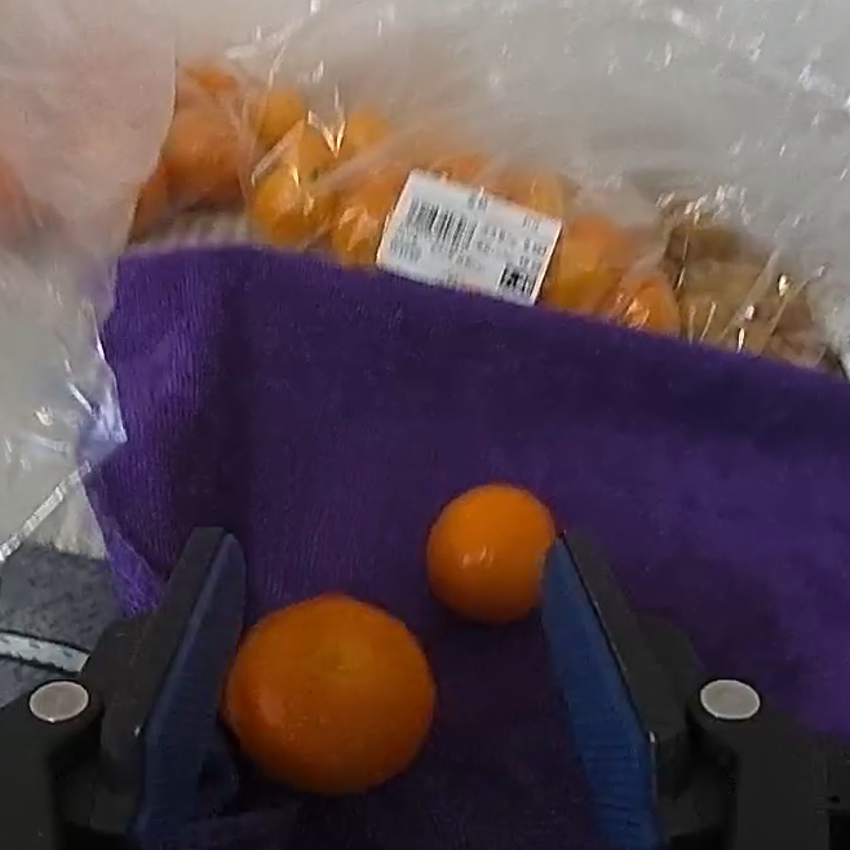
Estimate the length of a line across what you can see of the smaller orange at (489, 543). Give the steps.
True size: about 3.3 cm
Edge pixels: (467, 621), (506, 484)
Size in the image = sqrt((506 - 467)^2 + (621 - 484)^2) = 142 px
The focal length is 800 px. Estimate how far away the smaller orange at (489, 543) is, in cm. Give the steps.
Distance from the camera = focal length * true size / size in the image = 800 * 3.3 / 142 = 18.6 cm
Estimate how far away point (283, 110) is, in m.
0.280
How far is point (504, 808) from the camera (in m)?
0.147
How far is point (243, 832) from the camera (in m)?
0.121
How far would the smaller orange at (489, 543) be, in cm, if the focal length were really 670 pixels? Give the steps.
Distance from the camera = focal length * true size / size in the image = 670 * 3.3 / 142 = 15.6 cm
